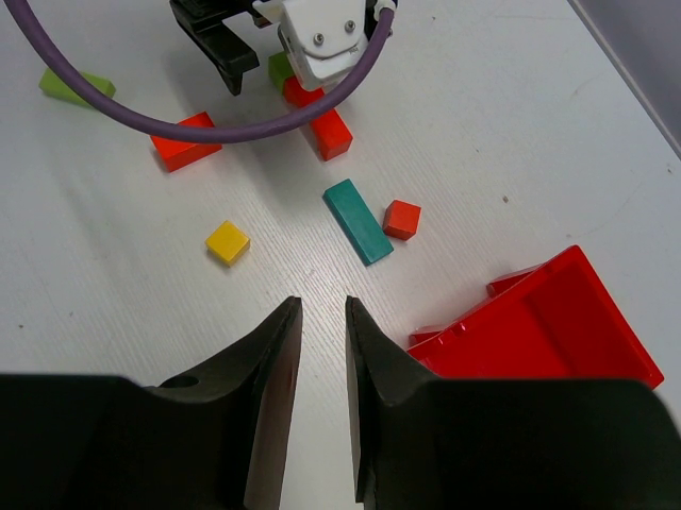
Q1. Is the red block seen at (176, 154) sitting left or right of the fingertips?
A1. left

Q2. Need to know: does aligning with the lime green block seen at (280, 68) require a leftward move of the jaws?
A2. Yes

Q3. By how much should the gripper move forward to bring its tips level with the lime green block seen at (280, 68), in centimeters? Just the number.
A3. 27.8

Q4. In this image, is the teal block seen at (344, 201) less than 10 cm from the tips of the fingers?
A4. No

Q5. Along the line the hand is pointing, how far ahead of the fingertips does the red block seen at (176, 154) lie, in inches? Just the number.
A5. 7.7

